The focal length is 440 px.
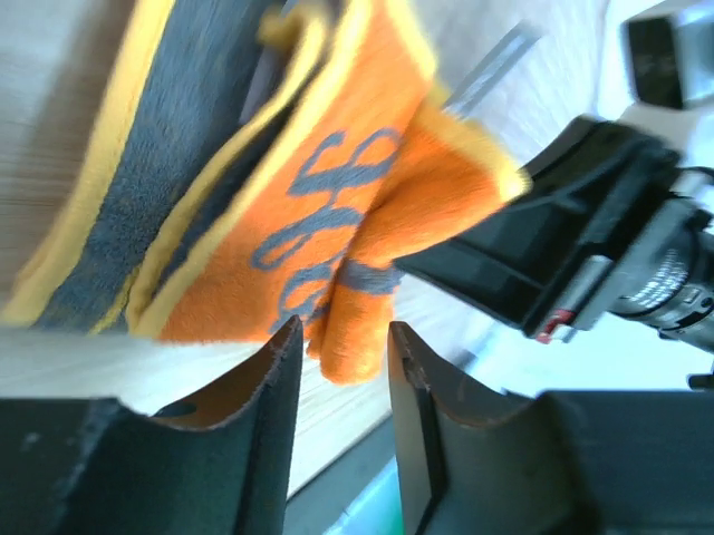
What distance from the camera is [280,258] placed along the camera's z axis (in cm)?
15.1

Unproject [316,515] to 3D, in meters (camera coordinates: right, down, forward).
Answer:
(-0.036, 0.212, 0.375)

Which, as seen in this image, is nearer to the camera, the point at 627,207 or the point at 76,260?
the point at 76,260

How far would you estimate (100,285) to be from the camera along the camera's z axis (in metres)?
0.113

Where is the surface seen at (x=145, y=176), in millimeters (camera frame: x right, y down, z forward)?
(-54, -24, 111)

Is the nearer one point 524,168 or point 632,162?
point 632,162

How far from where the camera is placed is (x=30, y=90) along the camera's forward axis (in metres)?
0.083

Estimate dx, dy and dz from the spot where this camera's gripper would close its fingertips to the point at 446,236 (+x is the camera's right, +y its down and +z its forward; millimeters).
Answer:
(40, -32, 34)

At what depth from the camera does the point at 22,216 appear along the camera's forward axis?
0.092 meters

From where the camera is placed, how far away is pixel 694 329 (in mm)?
221

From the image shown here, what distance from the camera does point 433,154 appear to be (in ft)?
0.566

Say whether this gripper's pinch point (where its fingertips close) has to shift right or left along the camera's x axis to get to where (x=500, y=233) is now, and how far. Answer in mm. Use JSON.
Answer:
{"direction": "right", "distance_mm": 68}

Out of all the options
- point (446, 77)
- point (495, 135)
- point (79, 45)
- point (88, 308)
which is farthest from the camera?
point (495, 135)

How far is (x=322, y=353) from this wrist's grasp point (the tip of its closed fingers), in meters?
0.055

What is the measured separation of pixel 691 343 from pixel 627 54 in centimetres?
15.6

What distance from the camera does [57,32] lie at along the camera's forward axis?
8.3 centimetres

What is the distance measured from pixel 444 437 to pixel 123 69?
9.3 centimetres

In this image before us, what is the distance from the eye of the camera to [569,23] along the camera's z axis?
0.377 meters

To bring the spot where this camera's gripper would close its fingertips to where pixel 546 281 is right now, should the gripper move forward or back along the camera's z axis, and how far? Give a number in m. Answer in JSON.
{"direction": "forward", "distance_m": 0.051}

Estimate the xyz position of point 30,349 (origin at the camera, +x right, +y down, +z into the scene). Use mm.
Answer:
(-80, 19, 105)

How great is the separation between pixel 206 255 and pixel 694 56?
21.1 cm

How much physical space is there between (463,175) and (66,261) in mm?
135

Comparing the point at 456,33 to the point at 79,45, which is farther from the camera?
the point at 456,33

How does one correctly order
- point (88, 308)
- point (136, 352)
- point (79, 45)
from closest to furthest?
point (79, 45), point (88, 308), point (136, 352)

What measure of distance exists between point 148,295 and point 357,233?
8.6 centimetres

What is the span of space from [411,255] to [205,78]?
11.0 cm

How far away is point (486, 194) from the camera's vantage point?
17.2cm
